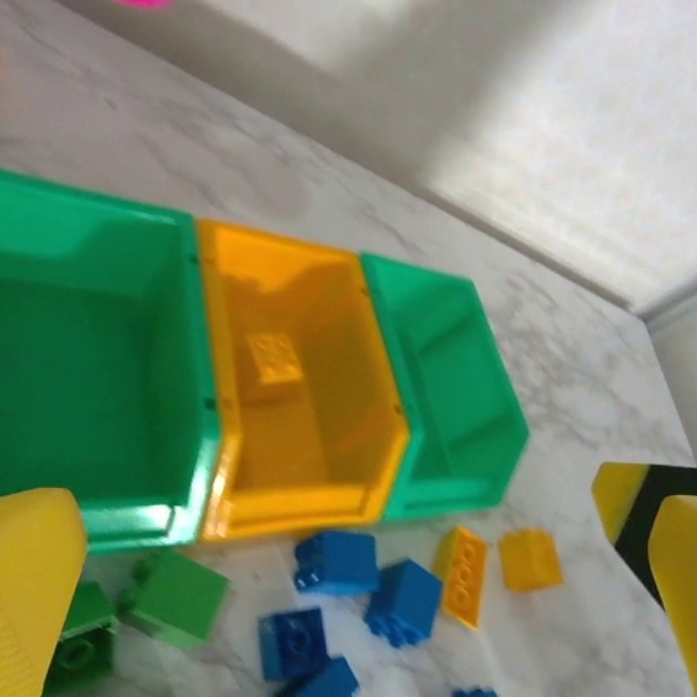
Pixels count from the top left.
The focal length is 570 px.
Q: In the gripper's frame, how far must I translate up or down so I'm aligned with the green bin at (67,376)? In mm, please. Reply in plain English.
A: For the arm to point straight at the green bin at (67,376), its up/down shift in the gripper frame is 102 millimetres down.
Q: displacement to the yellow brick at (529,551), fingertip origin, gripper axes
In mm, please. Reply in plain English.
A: 124 millimetres to the right, 278 millimetres down and 234 millimetres forward to reach the yellow brick at (529,551).
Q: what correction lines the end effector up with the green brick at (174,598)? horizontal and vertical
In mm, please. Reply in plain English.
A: Just 93 millimetres to the left and 168 millimetres down.
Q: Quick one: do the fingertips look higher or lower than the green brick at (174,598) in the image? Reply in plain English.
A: The fingertips are higher in the image.
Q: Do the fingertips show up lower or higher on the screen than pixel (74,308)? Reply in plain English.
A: In the image, the fingertips appear lower than pixel (74,308).
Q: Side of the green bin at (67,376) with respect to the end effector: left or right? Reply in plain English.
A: Left, that's it.
